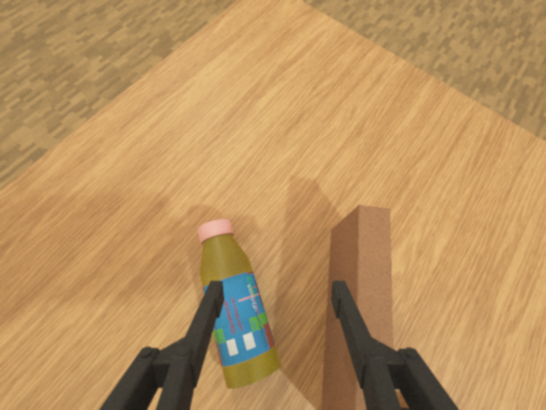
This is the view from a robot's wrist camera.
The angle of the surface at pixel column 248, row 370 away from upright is 87°.
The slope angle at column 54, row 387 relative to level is 0°.
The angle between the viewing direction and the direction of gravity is 19°.
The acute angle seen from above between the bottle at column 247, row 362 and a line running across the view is 72°.
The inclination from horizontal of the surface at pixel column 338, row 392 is 90°.
